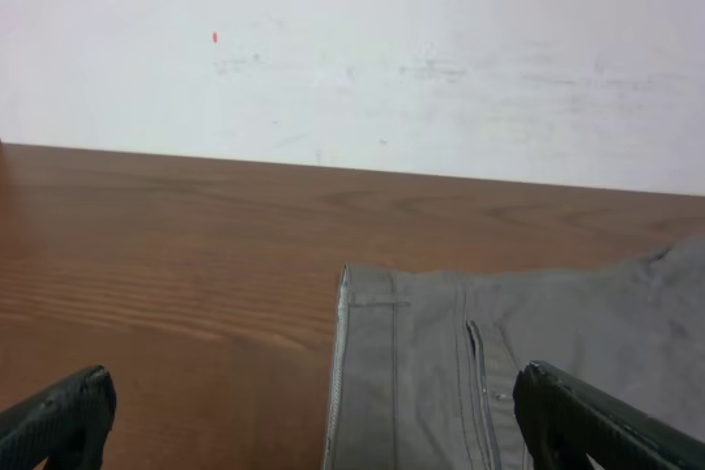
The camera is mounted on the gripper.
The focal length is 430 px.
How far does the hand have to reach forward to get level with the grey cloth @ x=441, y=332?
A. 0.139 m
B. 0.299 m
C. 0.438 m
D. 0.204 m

D. 0.204 m

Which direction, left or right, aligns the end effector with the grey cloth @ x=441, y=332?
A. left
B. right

B. right

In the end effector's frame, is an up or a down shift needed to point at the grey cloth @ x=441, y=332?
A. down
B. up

A. down

